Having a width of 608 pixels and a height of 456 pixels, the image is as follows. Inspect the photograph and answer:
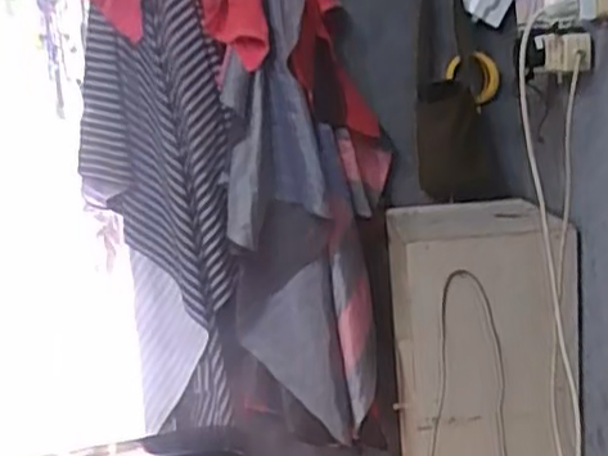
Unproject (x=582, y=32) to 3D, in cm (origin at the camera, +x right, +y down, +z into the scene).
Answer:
(40.3, -28.1, 119.0)

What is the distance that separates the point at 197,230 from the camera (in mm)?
1545

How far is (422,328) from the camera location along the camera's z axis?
5.373 feet

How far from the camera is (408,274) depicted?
154.6 centimetres

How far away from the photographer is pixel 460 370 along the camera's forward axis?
1.405 meters

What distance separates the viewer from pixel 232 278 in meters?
1.611

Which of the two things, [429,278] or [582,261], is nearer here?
[582,261]

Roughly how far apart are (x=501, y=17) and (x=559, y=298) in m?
0.629

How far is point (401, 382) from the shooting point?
175.3 centimetres

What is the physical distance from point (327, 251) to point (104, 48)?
53.7 centimetres

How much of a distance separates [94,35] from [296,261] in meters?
0.540

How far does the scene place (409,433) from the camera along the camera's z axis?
1729 mm

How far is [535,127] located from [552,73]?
20.8 cm

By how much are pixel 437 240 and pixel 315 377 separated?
405mm

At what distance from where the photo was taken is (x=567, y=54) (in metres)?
1.246

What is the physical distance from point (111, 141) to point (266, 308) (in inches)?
16.72

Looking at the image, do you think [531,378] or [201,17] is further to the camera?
[201,17]

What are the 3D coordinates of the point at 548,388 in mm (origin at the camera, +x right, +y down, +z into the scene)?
(422, 277, 1381)

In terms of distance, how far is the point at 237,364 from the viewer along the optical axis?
1.664 m

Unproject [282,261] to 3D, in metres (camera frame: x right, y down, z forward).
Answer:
(-0.040, 0.066, 1.614)

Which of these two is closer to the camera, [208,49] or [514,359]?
[514,359]
